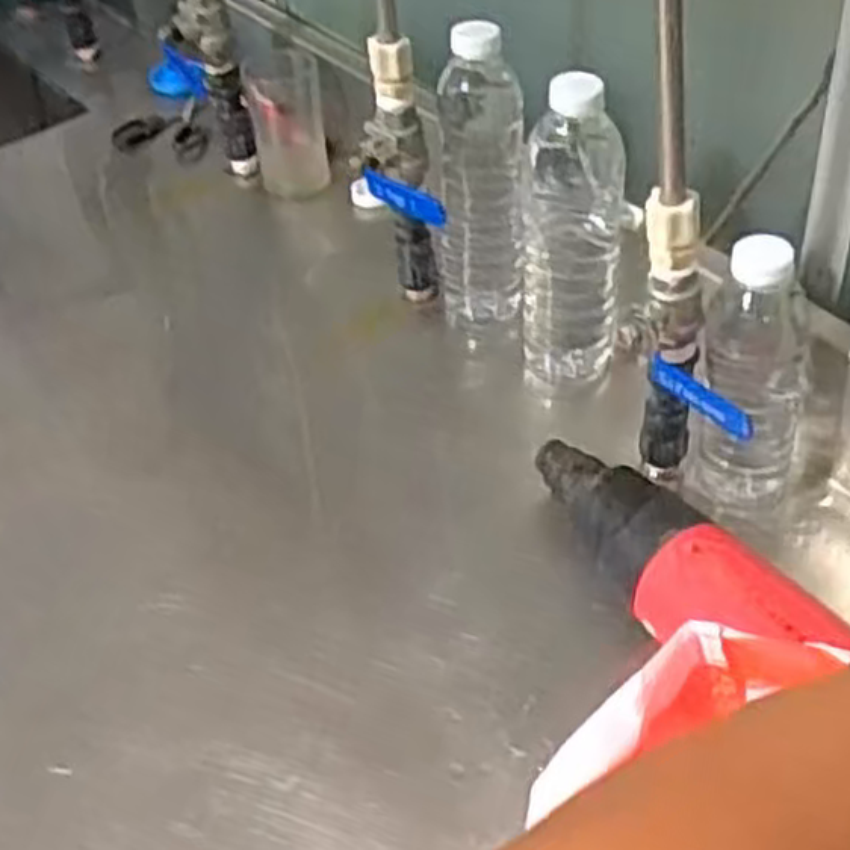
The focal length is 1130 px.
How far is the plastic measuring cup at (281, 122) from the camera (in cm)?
95.7
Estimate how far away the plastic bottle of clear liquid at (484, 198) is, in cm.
77.1
